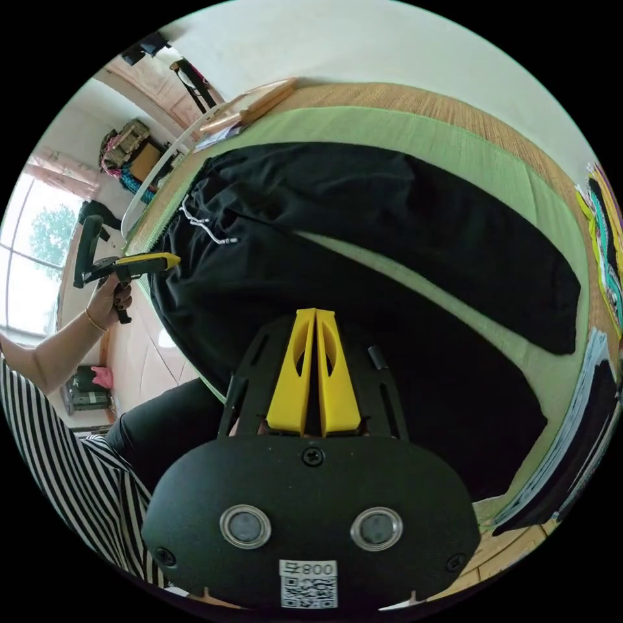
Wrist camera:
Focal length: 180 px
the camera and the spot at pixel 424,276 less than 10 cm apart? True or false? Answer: False.
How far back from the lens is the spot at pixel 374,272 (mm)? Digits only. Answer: 240
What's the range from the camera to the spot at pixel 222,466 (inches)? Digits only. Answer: 1.6
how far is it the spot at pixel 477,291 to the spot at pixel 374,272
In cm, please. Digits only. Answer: 15.6
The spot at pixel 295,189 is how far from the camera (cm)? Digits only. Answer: 28.5
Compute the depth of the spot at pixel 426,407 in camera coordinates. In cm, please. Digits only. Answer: 19.6
